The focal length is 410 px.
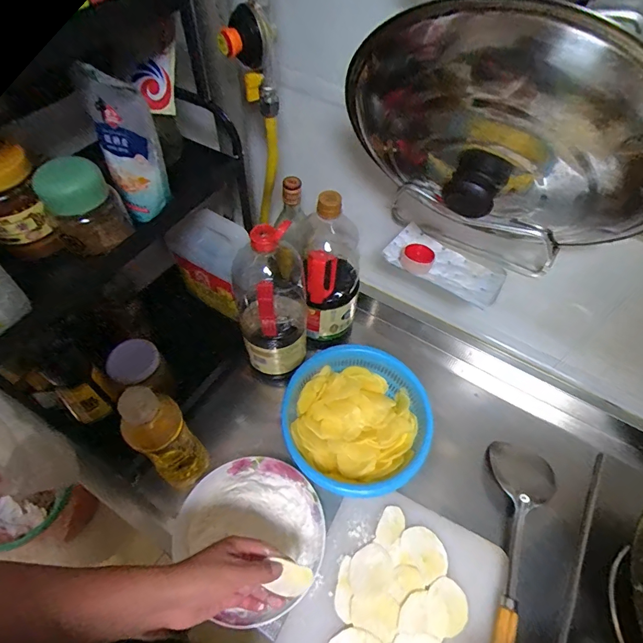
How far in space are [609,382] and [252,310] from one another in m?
0.565

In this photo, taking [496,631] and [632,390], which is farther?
[632,390]

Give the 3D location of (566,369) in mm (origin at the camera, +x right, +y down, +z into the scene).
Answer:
(392, 77, 650)

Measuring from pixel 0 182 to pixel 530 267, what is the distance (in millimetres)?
622

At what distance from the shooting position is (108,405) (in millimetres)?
580

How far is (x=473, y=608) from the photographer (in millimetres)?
523

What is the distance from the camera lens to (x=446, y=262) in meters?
0.583

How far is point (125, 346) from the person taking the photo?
22.57 inches

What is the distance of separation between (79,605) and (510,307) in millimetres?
676

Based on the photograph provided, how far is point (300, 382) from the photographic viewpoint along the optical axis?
633 mm

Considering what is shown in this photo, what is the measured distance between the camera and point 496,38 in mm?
329

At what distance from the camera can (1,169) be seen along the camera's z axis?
1.220 feet

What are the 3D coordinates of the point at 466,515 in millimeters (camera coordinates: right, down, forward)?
(353, 473, 994)

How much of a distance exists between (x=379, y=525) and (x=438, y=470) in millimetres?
512

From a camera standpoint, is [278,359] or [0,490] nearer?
[278,359]

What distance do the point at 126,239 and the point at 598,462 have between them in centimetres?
75.7

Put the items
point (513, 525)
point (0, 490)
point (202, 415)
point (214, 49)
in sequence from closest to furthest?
point (214, 49)
point (513, 525)
point (202, 415)
point (0, 490)

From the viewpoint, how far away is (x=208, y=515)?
56.6 cm

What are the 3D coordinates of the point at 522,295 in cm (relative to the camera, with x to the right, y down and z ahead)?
(32.6, -4.2, 66.0)

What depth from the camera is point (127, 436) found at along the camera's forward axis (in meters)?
0.491

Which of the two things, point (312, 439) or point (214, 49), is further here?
point (312, 439)

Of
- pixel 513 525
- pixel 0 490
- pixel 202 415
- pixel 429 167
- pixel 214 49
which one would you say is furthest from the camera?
pixel 0 490

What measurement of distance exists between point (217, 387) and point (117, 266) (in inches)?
10.86
